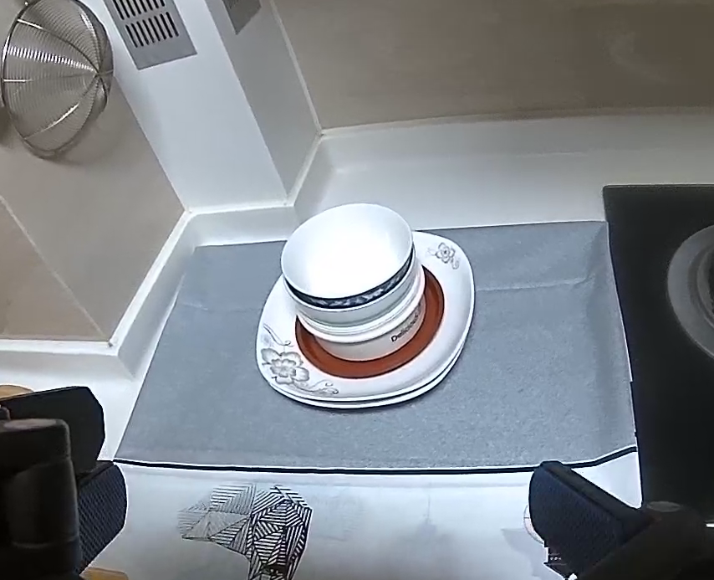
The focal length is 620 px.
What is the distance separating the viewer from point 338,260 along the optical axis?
548 millimetres

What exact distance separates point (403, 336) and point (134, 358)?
30.7cm

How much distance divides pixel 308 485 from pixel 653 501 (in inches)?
11.35

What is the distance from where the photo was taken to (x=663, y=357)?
513 mm

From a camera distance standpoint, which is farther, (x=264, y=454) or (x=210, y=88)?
(x=210, y=88)

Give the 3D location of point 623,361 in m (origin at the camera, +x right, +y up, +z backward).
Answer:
(0.237, -0.062, -0.518)

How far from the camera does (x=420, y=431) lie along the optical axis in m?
0.53

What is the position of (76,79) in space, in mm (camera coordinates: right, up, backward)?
(-262, 201, -524)

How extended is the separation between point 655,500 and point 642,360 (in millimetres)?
137

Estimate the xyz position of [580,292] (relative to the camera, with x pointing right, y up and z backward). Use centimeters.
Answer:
(22.1, -0.1, -58.9)

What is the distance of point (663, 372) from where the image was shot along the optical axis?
50.3 centimetres

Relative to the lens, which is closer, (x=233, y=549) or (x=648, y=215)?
(x=233, y=549)

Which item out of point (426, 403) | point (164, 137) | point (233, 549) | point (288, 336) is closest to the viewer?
point (233, 549)

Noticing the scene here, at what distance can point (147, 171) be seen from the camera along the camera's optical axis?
27.80 inches

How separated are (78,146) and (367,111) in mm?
372

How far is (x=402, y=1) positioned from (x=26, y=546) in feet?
2.31

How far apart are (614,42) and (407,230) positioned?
1.176 ft

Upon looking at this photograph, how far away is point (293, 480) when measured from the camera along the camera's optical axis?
0.52 meters

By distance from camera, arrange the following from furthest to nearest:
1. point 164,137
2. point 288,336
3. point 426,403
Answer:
1. point 164,137
2. point 288,336
3. point 426,403

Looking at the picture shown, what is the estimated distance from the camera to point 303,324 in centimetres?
57.9

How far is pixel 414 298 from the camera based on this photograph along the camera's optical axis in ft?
1.82

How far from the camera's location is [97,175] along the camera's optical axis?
2.038 feet

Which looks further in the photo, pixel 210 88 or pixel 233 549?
pixel 210 88
